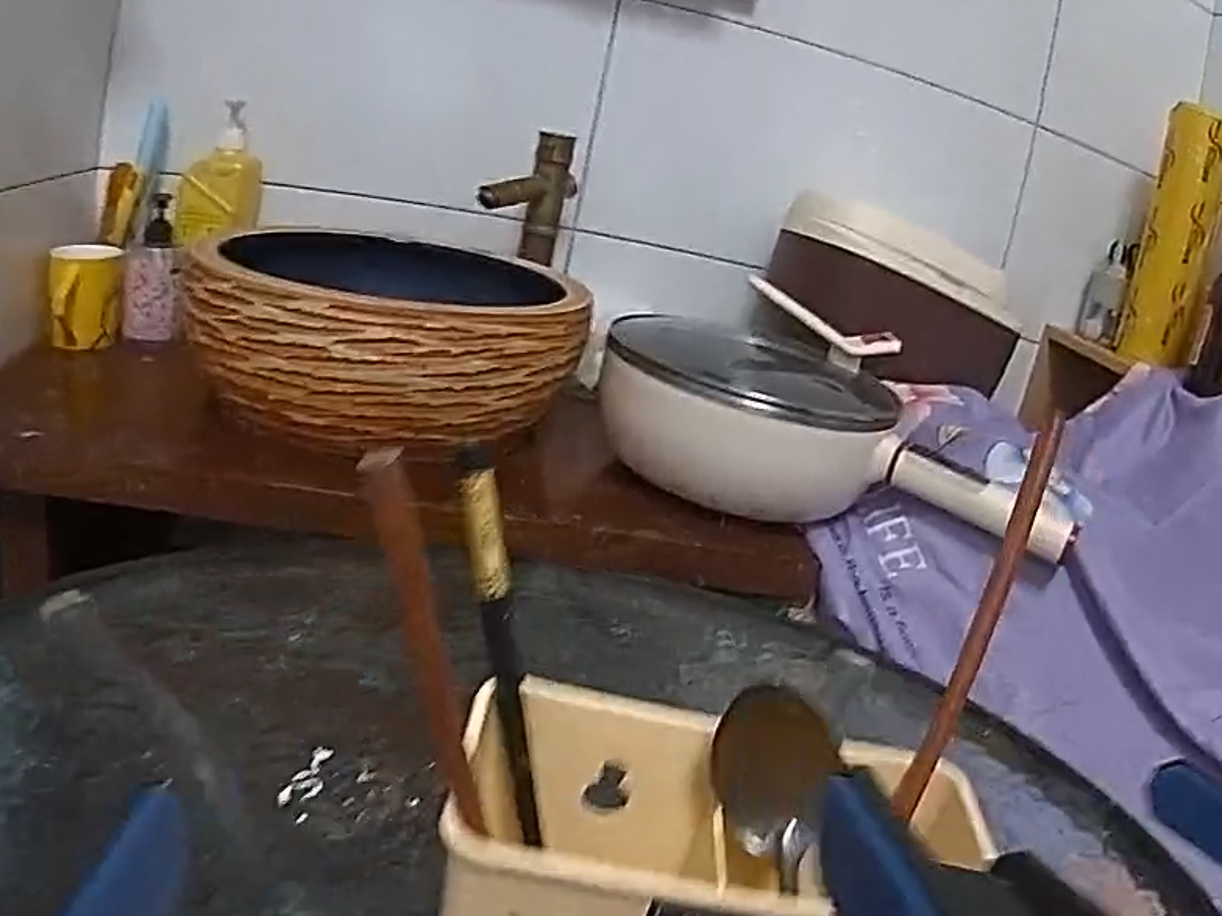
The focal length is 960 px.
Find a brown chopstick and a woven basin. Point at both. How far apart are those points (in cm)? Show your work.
Brown chopstick: at (420, 628), depth ≈ 18.7 cm
Woven basin: at (389, 355), depth ≈ 74.1 cm
Offset across the image ≈ 16.9 cm
Depth offset = 74.1 - 18.7 = 55.4 cm
Total distance = √(offset across the image² + depth offset²) = √(16.9² + 55.4²) = 57.9 cm
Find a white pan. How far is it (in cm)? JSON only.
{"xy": [748, 425], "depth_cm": 76.1}
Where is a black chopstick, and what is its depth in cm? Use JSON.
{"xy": [498, 643], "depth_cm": 25.6}
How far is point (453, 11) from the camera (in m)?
1.016
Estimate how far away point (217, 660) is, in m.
0.516
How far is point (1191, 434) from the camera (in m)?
0.881
